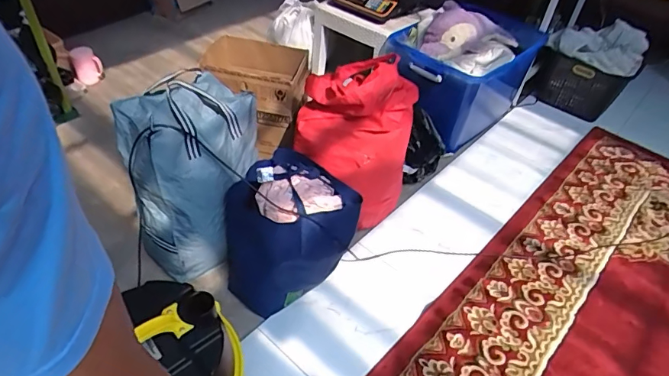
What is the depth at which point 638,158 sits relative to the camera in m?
1.99

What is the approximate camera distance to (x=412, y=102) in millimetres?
1481

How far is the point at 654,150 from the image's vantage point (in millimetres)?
2098

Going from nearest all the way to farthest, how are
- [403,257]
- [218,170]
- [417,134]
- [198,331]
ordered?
[198,331]
[218,170]
[403,257]
[417,134]

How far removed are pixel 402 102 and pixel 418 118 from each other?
33.5 centimetres

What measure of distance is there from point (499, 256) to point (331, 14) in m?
1.21

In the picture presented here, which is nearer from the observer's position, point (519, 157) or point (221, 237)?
point (221, 237)

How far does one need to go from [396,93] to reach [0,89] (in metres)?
1.31

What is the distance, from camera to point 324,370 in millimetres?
1262

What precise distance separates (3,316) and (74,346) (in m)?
0.05

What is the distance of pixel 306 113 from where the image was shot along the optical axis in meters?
1.45

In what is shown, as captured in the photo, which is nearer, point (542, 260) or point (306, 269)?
point (306, 269)

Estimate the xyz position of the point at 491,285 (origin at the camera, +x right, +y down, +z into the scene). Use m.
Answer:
(0.520, 0.323, 1.488)

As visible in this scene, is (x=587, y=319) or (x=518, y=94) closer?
(x=587, y=319)

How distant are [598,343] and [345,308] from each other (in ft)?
2.50

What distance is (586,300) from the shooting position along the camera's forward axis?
4.754 ft

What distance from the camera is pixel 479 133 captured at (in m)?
2.08

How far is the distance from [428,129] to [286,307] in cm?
89.8

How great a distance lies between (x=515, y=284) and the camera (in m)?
1.50

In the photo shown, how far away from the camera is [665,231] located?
1.69 m

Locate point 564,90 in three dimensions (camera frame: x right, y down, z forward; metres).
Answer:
(1.127, -0.477, 2.198)

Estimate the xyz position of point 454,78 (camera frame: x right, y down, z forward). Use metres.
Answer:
(0.460, -0.422, 1.728)

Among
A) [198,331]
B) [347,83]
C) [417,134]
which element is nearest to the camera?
[198,331]
